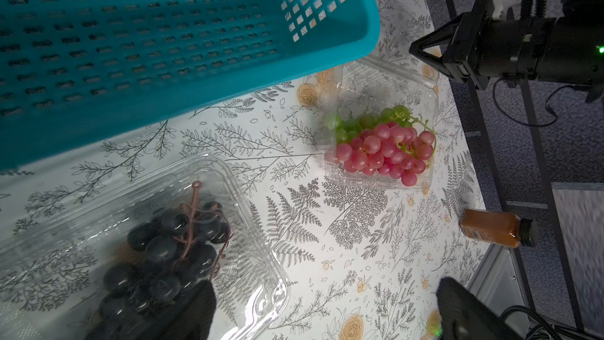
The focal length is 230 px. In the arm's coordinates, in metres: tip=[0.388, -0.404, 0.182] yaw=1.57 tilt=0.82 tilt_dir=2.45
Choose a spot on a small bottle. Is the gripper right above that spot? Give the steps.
Small bottle: at (507, 230)
Spot straight below the gripper: (233, 232)
Offset right in the image: about 0.418 m
Offset up in the image: about -0.026 m
Image right, in the arm's axes = (cos(yaw), sin(yaw)) = (cos(1.57), sin(1.57)) = (0.001, 1.000)
Image up, in the arm's axes = (-sin(yaw), cos(yaw)) = (-1.000, 0.001)
Move = offset right * image right + offset up * image up = 0.418 * (0.001, 1.000) + (-0.026) * (-1.000, 0.001) = (0.026, 0.418) m
Target = tip + move = (0.388, -0.404) + (0.026, 0.418) = (0.414, 0.014) m
Length of the move = sqrt(0.026^2 + 0.418^2) = 0.419 m
Lined up (within 0.02 m)? 0.419 >= 0.02, so no
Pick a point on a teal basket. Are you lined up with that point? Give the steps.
Teal basket: at (130, 39)
Spot straight below the gripper: (233, 232)
Offset right in the image: about -0.089 m
Offset up in the image: about 0.152 m
Image right, in the arm's axes = (cos(yaw), sin(yaw)) = (cos(1.57), sin(1.57)) = (0.001, 1.000)
Image up, in the arm's axes = (-sin(yaw), cos(yaw)) = (-1.000, 0.001)
Move = offset right * image right + offset up * image up = -0.089 * (0.001, 1.000) + 0.152 * (-1.000, 0.001) = (-0.152, -0.089) m
Target = tip + move = (0.388, -0.404) + (-0.152, -0.089) = (0.236, -0.493) m
Length of the move = sqrt((-0.152)^2 + (-0.089)^2) = 0.176 m
Lined up (within 0.02 m)? 0.176 >= 0.02, so no
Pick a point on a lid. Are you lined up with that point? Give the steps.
Lid: at (527, 224)
Spot straight below the gripper: (233, 232)
Offset right in the image: about 0.428 m
Offset up in the image: about -0.016 m (measured parallel to the ground, though from here the point appears above the landing spot)
Image right, in the arm's axes = (cos(yaw), sin(yaw)) = (cos(1.57), sin(1.57)) = (0.001, 1.000)
Image up, in the arm's axes = (-sin(yaw), cos(yaw)) = (-1.000, 0.001)
Move = offset right * image right + offset up * image up = 0.428 * (0.001, 1.000) + (-0.016) * (-1.000, 0.001) = (0.016, 0.428) m
Target = tip + move = (0.388, -0.404) + (0.016, 0.428) = (0.404, 0.024) m
Length of the move = sqrt(0.016^2 + 0.428^2) = 0.428 m
Lined up (within 0.02 m)? 0.428 >= 0.02, so no
